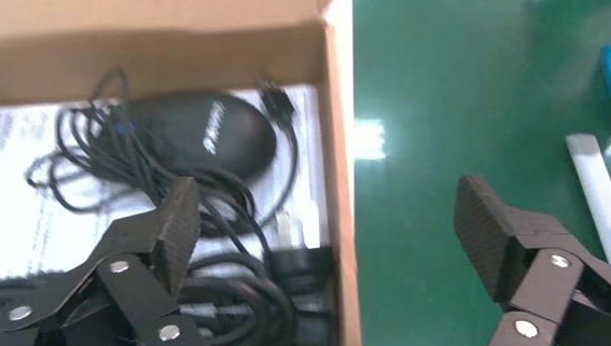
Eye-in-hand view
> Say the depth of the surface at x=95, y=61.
28 centimeters
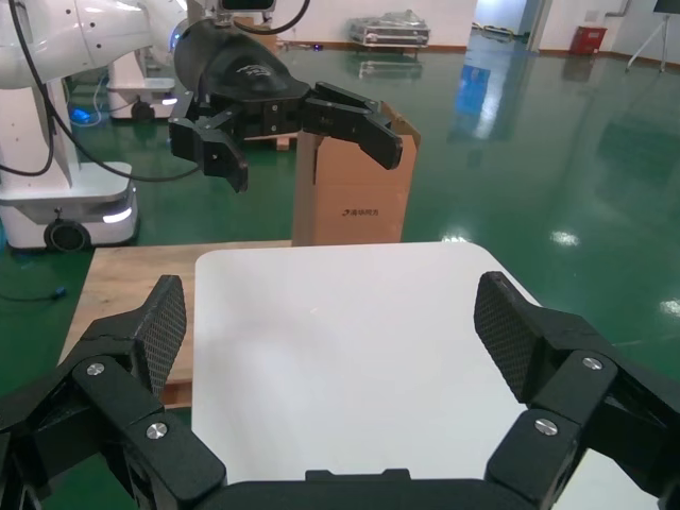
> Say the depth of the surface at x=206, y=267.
81 centimeters
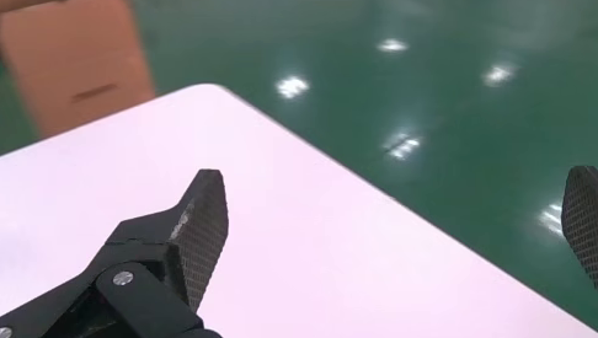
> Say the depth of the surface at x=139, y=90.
133 centimeters
